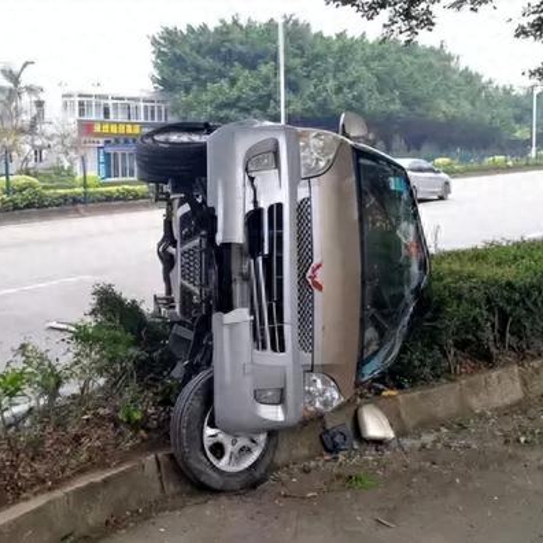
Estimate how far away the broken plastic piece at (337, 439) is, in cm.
422.7
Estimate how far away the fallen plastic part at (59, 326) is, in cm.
775.2
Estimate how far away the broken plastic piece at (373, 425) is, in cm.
435.2
